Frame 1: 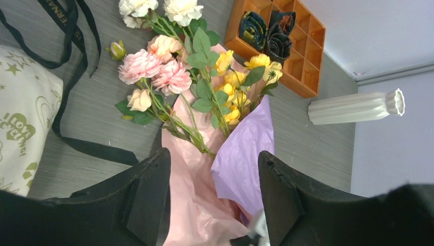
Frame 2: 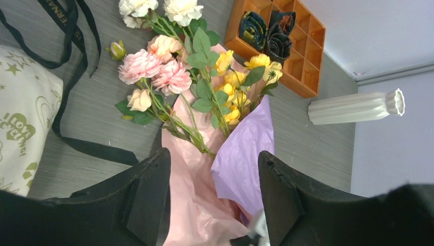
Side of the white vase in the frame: right.
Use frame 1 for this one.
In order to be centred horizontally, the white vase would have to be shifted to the left.
